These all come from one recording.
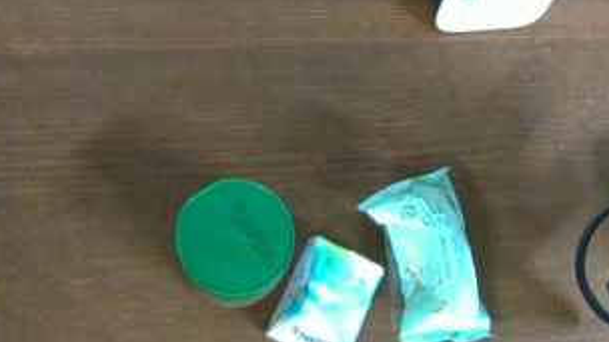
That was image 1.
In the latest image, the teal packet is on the right.
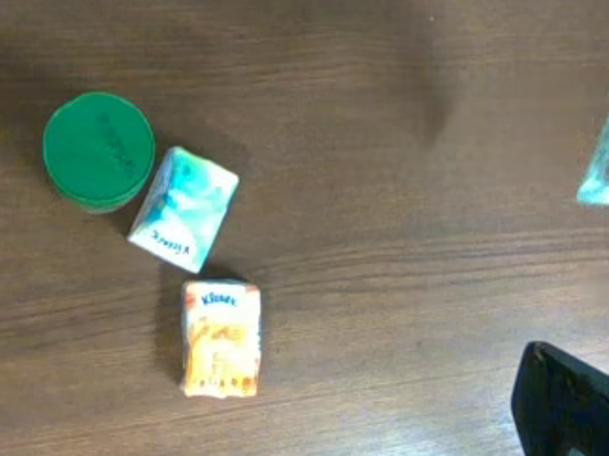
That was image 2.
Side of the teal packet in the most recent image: left.
